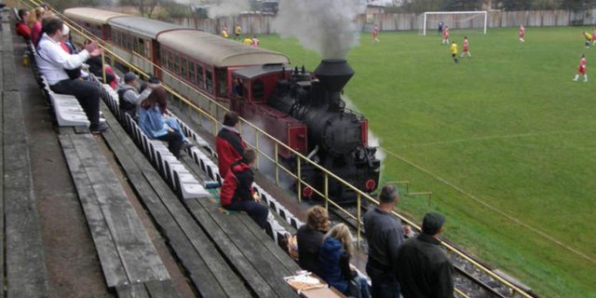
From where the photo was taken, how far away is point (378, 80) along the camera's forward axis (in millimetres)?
33000

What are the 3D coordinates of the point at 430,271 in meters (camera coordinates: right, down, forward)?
(1.09, 1.01, 5.04)

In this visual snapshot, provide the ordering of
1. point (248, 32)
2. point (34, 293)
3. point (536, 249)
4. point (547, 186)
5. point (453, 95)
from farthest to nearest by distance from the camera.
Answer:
point (248, 32) → point (453, 95) → point (547, 186) → point (536, 249) → point (34, 293)

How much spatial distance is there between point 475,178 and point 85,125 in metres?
11.3

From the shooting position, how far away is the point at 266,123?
47.7 ft

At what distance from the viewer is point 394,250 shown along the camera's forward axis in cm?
582

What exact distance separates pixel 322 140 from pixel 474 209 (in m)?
4.23

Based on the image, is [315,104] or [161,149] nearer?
[161,149]

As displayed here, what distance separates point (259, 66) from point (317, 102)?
3.22 m

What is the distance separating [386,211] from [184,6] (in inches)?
2431

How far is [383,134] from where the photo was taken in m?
21.6

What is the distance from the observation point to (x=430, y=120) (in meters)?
23.5

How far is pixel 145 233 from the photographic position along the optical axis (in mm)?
5500

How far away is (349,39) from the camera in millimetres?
14086

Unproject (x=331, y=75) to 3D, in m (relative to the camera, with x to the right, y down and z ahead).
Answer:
(0.68, -1.51, 12.59)

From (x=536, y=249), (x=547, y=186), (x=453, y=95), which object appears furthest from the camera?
(x=453, y=95)

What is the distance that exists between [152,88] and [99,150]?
2.40m

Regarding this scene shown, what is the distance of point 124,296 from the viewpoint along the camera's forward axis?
450 cm

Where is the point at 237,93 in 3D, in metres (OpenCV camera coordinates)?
(-1.58, -1.46, 16.11)

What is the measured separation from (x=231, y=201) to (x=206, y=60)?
11068 millimetres

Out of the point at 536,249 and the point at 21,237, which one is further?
the point at 536,249

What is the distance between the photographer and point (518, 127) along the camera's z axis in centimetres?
2225

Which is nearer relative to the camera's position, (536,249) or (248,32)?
(536,249)
